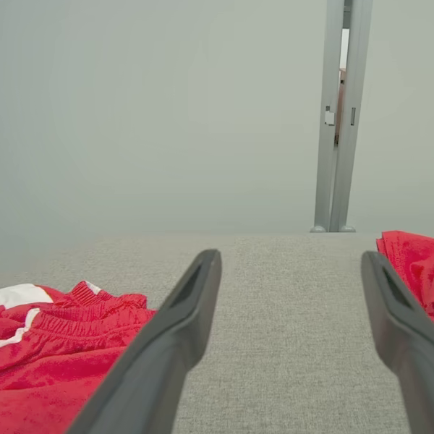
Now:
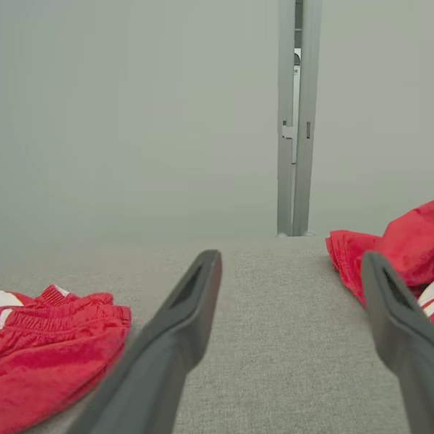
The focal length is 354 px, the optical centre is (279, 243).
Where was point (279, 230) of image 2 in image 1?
[316, 223]
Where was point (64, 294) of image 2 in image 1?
[95, 291]
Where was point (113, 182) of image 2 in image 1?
[147, 168]
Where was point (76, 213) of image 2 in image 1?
[110, 199]
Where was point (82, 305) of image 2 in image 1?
[113, 307]
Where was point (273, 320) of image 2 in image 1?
[321, 333]
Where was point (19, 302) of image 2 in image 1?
[48, 298]
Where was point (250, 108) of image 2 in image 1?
[292, 93]
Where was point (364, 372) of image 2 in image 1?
hidden
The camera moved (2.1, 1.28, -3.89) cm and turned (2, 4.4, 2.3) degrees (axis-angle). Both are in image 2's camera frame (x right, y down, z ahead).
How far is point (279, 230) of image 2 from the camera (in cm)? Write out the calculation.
In image 1: (316, 223)
Lens distortion: small
Without the rotation = (316, 223) rotated by (-2, -4.4, -2.3) degrees = (288, 235)
Parallax in x = 288 - 279 = 9 px, too small to triangulate
Depth ≈ 86.8 cm
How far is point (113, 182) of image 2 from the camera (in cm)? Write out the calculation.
In image 1: (147, 168)
Lens distortion: small
Without the rotation = (147, 168) rotated by (-2, -4.4, -2.3) degrees = (113, 185)
Parallax in y = 185 - 182 = 3 px, too small to triangulate
Depth ≈ 76.6 cm
